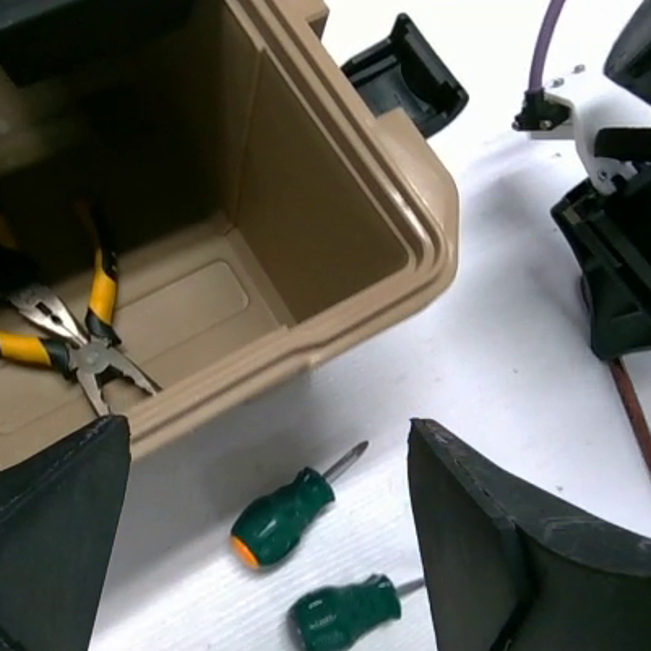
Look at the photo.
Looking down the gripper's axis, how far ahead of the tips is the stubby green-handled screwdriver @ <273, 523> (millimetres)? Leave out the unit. 65
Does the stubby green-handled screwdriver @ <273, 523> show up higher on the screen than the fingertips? no
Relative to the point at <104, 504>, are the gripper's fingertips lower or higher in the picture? higher
